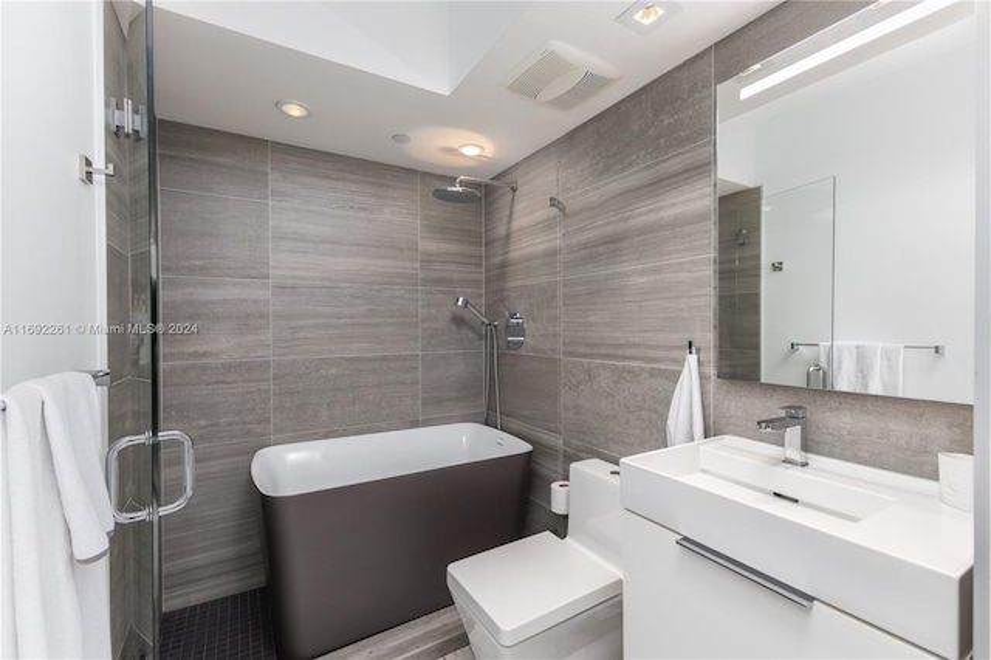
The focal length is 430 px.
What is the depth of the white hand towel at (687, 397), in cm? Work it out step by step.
Opposite edges: (687, 354), (687, 443)
True span ≈ 34.1 cm
Span in the image = 443 - 354 = 89 px
Depth = focal length · true span / span in the image = 430 · 34.1 / 89 = 164.8 cm
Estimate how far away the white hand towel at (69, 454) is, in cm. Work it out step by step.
Opposite edges: (59, 373), (104, 554)
True span ≈ 35.5 cm
Span in the image = √((104 - 59)² + (554 - 373)²) = 187 px
Depth = focal length · true span / span in the image = 430 · 35.5 / 187 = 81.6 cm
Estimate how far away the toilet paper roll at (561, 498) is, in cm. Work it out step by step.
Opposite edges: (560, 480), (560, 515)
True span ≈ 16.9 cm
Span in the image = 515 - 480 = 35 px
Depth = focal length · true span / span in the image = 430 · 16.9 / 35 = 207.6 cm
